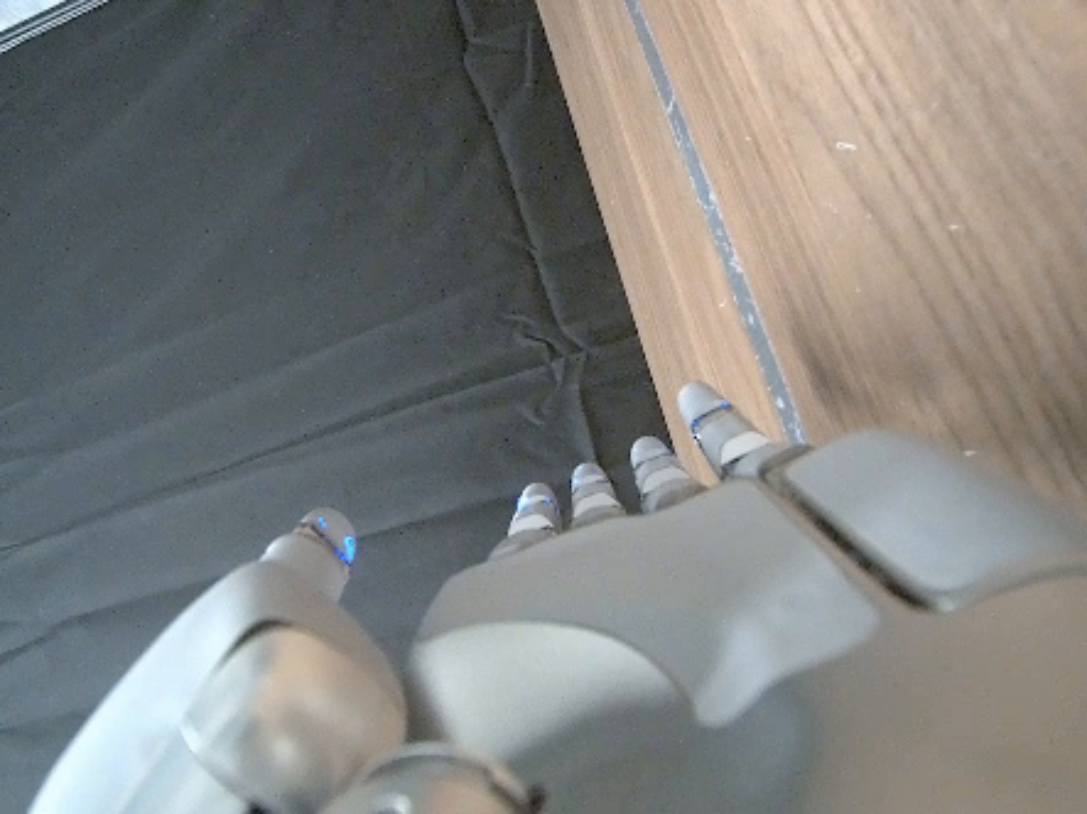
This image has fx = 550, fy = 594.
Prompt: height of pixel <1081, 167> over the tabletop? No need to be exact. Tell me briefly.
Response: It's 0 centimetres up.

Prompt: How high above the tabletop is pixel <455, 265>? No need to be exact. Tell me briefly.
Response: Its height is 16 centimetres.

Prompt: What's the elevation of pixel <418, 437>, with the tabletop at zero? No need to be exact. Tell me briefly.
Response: Its height is 23 centimetres.

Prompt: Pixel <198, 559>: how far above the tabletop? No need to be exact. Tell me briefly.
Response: It's 47 centimetres up.

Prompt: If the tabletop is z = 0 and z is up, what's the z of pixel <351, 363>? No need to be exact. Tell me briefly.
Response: Its height is 29 centimetres.

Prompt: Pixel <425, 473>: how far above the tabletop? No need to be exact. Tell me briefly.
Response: It's 23 centimetres up.

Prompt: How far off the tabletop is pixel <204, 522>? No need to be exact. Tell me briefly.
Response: Its height is 47 centimetres.

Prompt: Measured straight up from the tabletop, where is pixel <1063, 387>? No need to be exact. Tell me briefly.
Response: Its height is 0 centimetres.

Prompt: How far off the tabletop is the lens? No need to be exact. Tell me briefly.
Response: The camera is at 10 centimetres.

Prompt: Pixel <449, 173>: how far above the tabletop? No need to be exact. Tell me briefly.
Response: Its height is 15 centimetres.

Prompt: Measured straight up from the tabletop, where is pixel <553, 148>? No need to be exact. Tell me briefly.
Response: Its height is 3 centimetres.

